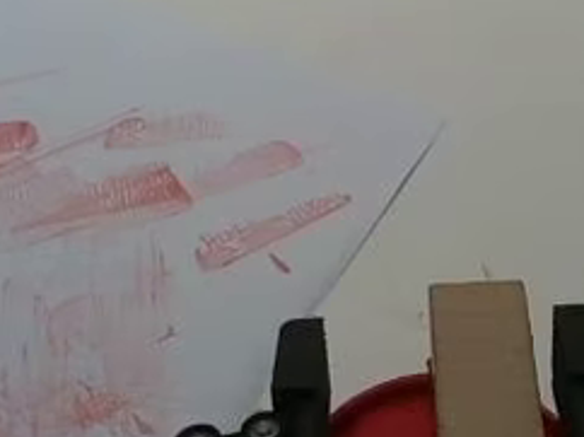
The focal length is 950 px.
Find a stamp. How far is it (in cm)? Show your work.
Location: (488, 406)
Opposite edges: (436, 416), (542, 407)
Size in the image = sqrt((542 - 436)^2 + (416 - 407)^2) = 106 px
True size ≈ 1.7 cm
Depth = focal length * true size / size in the image = 950 * 1.7 / 106 = 15.2 cm
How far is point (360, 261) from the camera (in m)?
0.234
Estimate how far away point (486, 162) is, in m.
0.258
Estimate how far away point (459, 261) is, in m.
0.235
